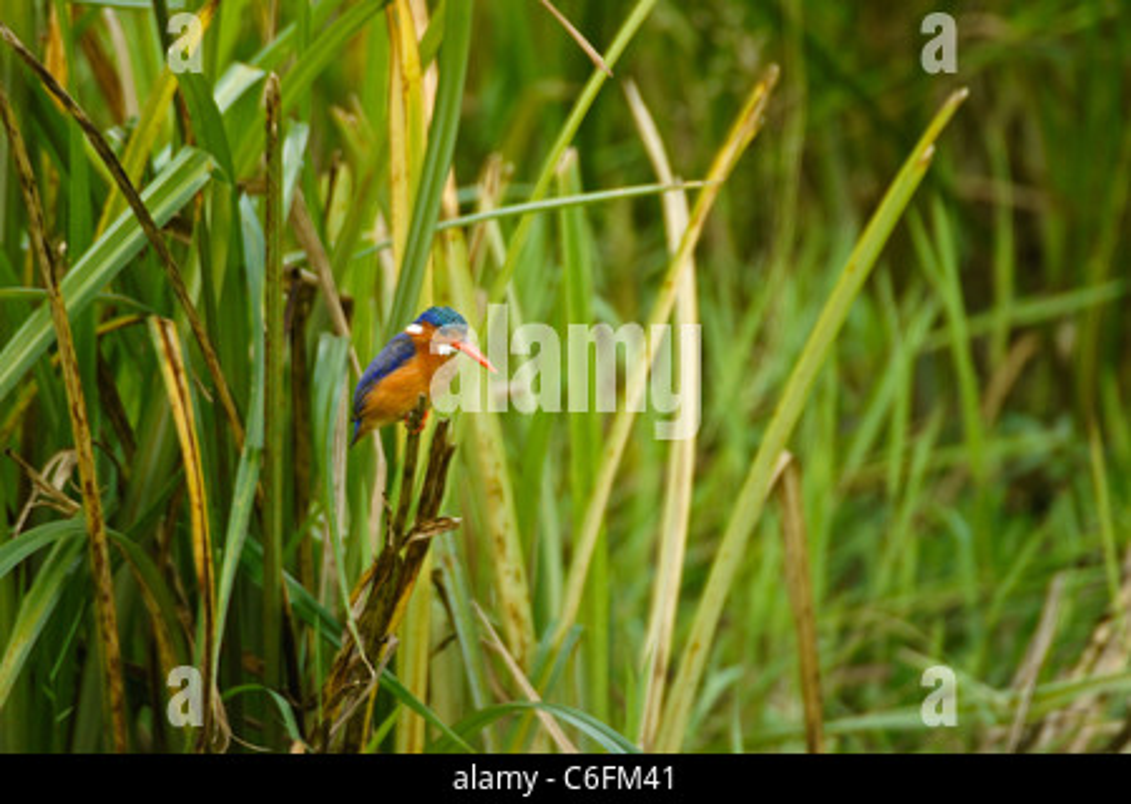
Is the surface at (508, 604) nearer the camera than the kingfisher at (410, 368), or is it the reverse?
the kingfisher at (410, 368)
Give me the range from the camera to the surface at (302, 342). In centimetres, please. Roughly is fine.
about 155 cm
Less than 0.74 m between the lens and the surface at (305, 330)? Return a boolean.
false
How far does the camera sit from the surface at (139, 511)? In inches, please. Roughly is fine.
about 62 in
